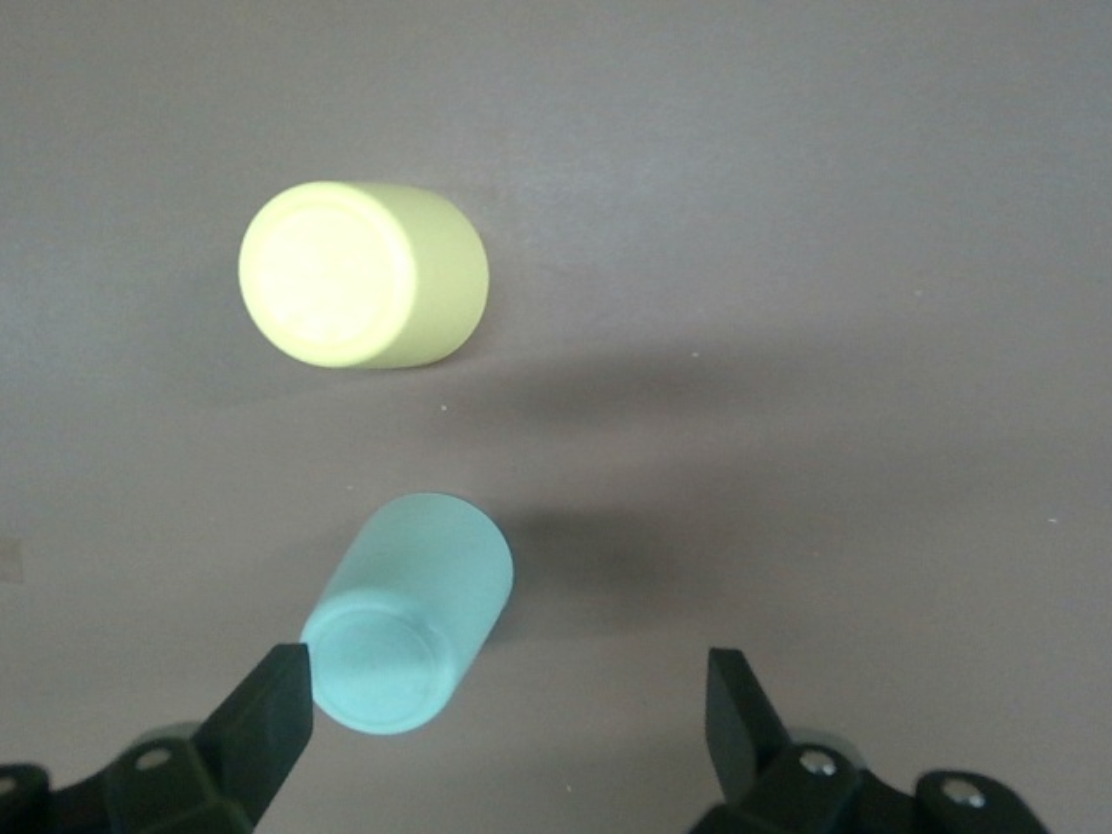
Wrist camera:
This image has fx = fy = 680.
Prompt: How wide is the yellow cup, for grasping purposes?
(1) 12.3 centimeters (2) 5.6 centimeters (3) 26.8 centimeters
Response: 2

